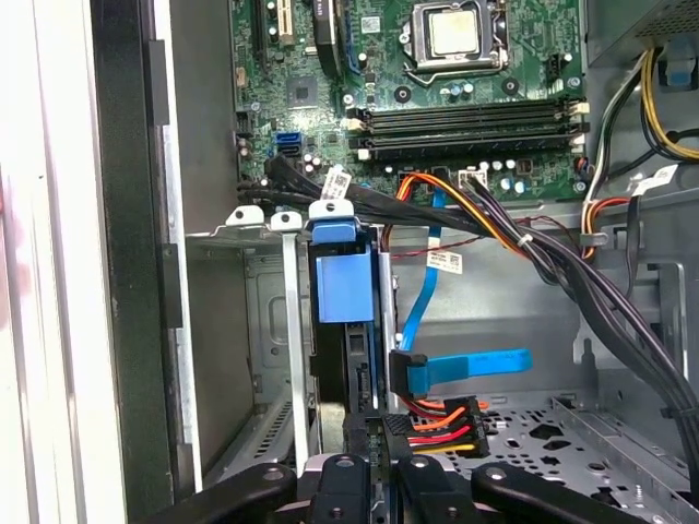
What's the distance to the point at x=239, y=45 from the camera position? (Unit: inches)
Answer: 12.3 inches
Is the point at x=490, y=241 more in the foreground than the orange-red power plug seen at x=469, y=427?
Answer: no
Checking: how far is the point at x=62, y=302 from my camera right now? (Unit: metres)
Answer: 0.344 metres
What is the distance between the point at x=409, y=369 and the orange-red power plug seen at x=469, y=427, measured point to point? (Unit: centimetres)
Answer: 6.6 centimetres
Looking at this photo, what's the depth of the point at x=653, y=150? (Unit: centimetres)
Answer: 27.5 centimetres
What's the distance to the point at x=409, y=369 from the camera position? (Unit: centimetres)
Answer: 13.1 centimetres
